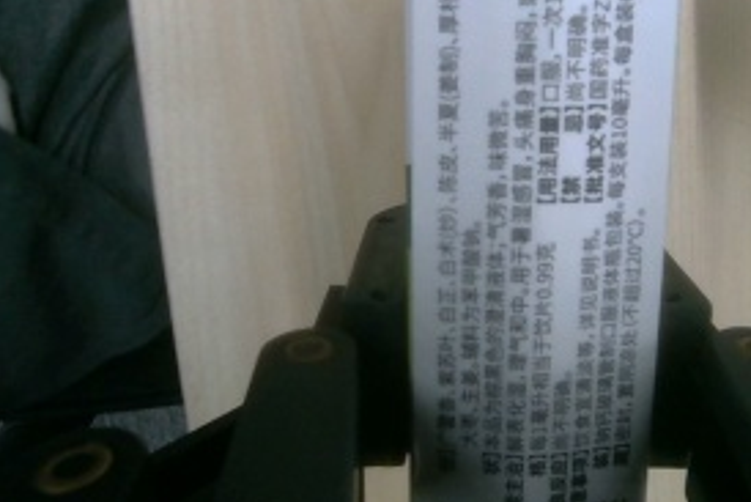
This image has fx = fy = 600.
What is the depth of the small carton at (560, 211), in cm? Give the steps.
True size ≈ 2.9 cm
Opposite edges: (409, 211), (664, 211)
Size in the image = 664 - 409 = 255 px
Depth = focal length · true size / size in the image = 600 · 2.9 / 255 = 6.8 cm
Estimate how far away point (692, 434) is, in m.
0.077
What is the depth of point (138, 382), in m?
0.328
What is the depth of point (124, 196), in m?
0.268
